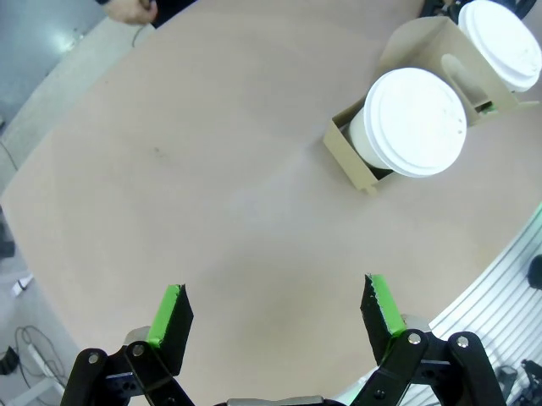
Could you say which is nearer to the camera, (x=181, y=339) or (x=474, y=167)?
(x=181, y=339)

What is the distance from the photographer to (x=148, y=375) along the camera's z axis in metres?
0.082

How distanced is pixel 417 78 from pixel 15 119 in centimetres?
203.3

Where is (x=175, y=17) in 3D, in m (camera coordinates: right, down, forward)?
(-0.151, -0.302, 0.406)

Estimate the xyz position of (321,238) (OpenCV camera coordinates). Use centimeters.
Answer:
(6.6, 4.0, 39.3)

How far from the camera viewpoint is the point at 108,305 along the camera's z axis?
0.403 meters

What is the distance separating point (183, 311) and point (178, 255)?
0.285 metres

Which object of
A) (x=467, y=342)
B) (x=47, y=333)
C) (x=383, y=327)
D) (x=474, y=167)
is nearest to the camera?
(x=467, y=342)

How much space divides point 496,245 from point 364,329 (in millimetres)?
245

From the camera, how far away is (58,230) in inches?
16.07

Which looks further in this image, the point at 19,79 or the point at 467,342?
the point at 19,79

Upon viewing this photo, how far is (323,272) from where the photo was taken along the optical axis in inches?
15.44

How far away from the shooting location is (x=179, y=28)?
0.405 meters

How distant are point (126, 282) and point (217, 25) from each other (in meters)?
0.404

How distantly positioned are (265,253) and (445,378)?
1.049 ft

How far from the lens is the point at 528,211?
37.9 centimetres

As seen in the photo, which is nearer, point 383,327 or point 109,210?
point 383,327

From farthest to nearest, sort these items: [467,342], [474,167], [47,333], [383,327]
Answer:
[47,333]
[474,167]
[383,327]
[467,342]

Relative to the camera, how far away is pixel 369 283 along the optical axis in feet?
0.430

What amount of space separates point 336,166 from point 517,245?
0.486 m

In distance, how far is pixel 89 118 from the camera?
0.408 m

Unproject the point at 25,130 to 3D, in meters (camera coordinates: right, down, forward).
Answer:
(-1.403, -0.440, 1.316)

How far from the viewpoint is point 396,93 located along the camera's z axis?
8.19 inches
